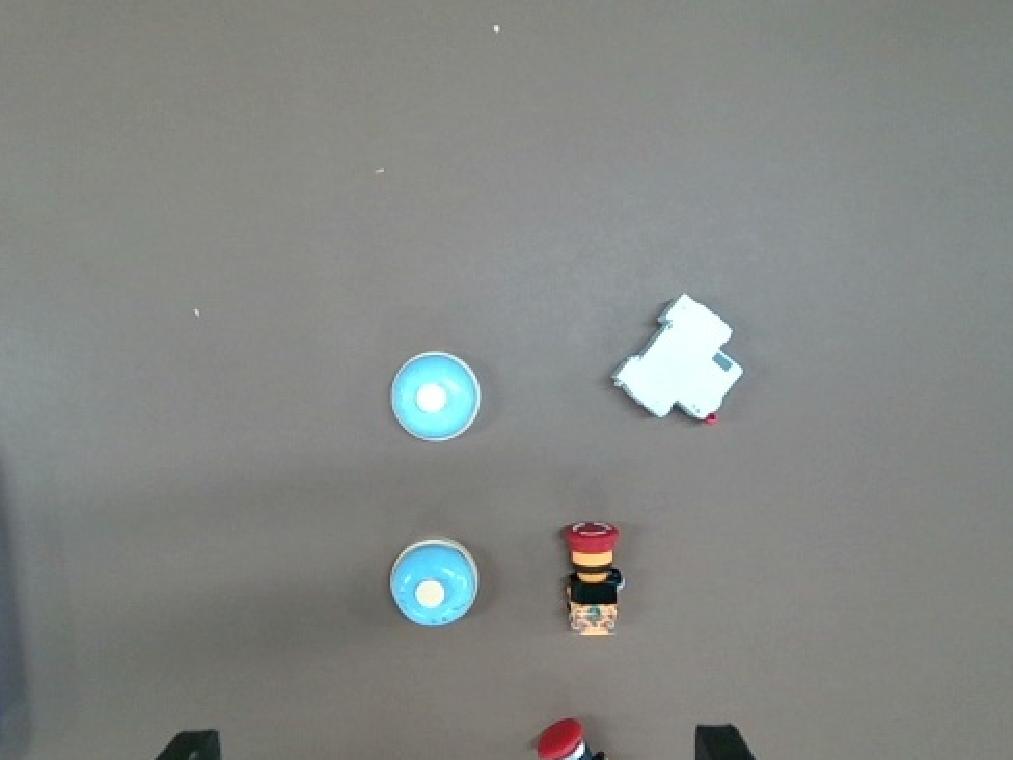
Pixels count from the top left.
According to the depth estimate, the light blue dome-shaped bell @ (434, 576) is 566 mm from the camera.
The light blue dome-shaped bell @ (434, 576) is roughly 61 mm across.
